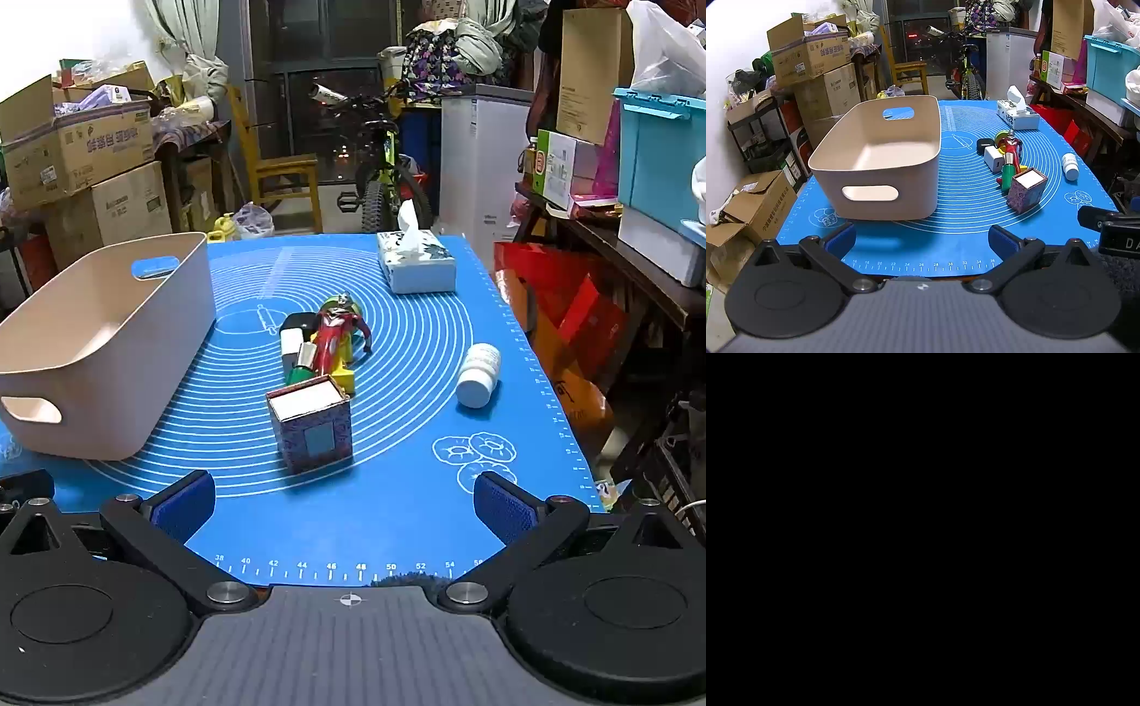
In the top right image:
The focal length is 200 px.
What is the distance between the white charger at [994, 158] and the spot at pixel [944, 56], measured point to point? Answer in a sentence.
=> A string stretched from the white charger at [994, 158] to the spot at pixel [944, 56] would measure 127.6 inches.
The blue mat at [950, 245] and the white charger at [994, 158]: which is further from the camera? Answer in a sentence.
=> Comparing how far the blue mat at [950, 245] and the white charger at [994, 158] are from the camera, the farther is the white charger.
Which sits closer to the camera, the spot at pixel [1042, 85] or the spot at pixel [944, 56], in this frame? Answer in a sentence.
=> In the depth comparison of the spot at pixel [1042, 85] and the spot at pixel [944, 56], the closer one is the spot at pixel [1042, 85].
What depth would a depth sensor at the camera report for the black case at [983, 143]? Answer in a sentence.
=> The black case at [983, 143] lies at roughly 17.8 inches from the camera.
